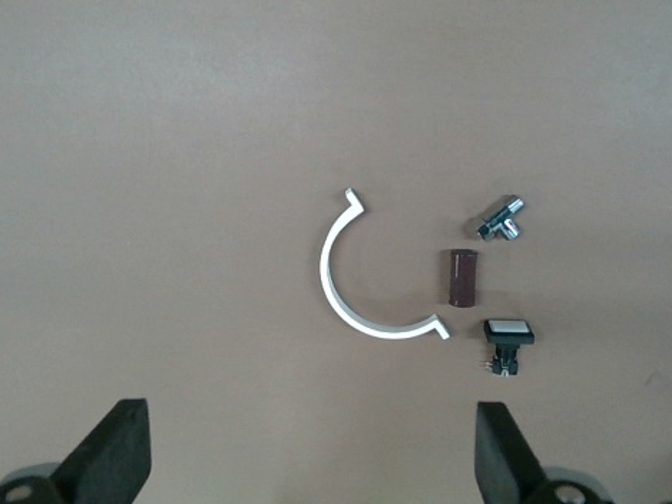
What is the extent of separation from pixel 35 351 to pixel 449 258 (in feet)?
1.699

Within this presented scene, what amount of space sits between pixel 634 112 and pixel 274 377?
50.6 centimetres

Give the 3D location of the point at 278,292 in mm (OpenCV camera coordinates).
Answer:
(-67, 47, 655)

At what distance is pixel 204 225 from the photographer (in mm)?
646

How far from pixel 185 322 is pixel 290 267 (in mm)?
146

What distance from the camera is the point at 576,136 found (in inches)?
23.32

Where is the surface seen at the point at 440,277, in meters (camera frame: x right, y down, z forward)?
(0.120, 0.028, 0.636)

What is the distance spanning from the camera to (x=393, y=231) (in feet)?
2.066

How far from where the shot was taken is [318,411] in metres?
0.682

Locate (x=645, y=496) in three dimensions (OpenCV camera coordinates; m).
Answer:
(0.371, 0.293, 0.669)

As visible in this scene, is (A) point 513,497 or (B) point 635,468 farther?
(B) point 635,468

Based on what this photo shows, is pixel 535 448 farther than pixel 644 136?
Yes

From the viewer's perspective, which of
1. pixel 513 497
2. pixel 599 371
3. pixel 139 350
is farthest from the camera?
pixel 139 350

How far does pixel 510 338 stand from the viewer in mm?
609

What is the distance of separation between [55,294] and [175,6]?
36.9 centimetres

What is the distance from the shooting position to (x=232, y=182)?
63.4 centimetres

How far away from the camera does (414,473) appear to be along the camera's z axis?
68.8 cm

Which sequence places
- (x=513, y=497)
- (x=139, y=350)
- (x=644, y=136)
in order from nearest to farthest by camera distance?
1. (x=513, y=497)
2. (x=644, y=136)
3. (x=139, y=350)

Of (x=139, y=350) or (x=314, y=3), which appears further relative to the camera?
(x=139, y=350)

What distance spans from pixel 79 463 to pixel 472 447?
625mm

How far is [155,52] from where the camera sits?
2.004 feet

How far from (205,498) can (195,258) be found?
311 millimetres

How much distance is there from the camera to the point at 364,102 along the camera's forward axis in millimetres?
604
